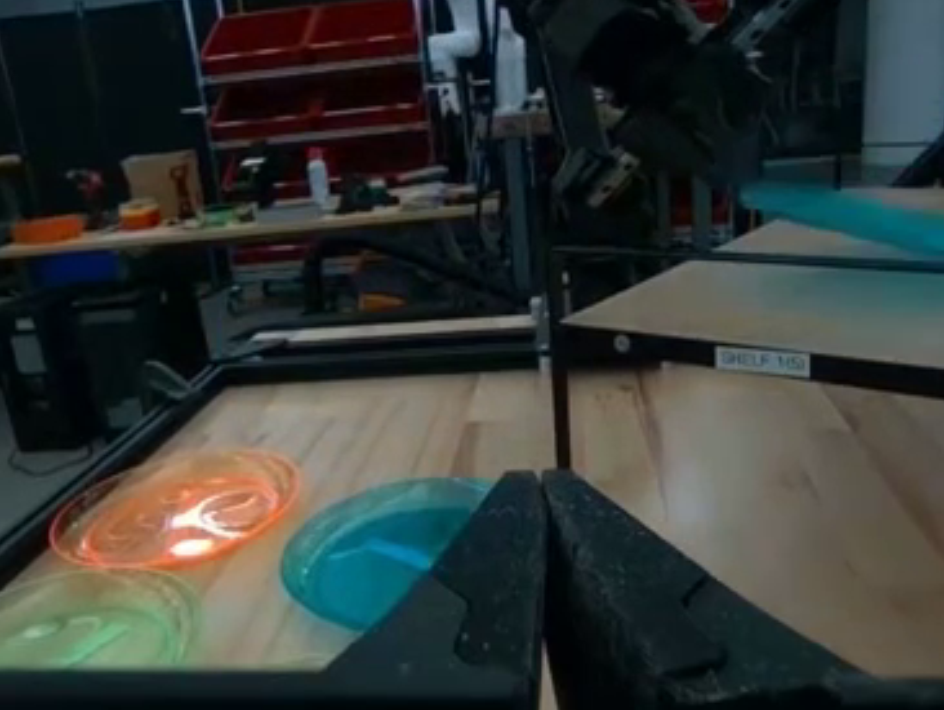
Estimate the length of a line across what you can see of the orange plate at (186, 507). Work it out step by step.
Actual size ≈ 15.8 cm
Opposite edges: (53, 544), (298, 480)
Apparent size = √((298 − 53)² + (544 − 480)²) = 253 px
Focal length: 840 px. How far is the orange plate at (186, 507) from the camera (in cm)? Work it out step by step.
Distance from the camera = focal length × actual size ÷ apparent size = 840 × 15.8 ÷ 253 = 52.5 cm
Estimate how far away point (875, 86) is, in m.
3.85
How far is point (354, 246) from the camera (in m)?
3.14
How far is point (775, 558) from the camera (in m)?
0.44
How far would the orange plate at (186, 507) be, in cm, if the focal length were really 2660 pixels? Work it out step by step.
Distance from the camera = focal length × actual size ÷ apparent size = 2660 × 15.8 ÷ 253 = 166.1 cm
